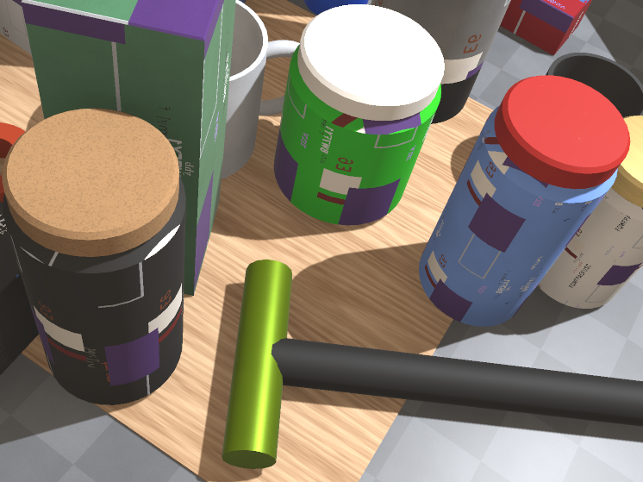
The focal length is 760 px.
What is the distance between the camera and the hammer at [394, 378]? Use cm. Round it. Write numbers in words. Forty centimetres
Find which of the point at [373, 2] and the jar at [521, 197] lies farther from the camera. The point at [373, 2]
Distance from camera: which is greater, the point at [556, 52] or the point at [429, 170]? The point at [556, 52]
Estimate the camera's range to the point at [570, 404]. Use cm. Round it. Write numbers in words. Forty-one centimetres
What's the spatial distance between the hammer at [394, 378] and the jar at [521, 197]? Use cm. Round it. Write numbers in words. Twelve centimetres
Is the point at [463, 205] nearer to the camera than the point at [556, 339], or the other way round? The point at [463, 205]
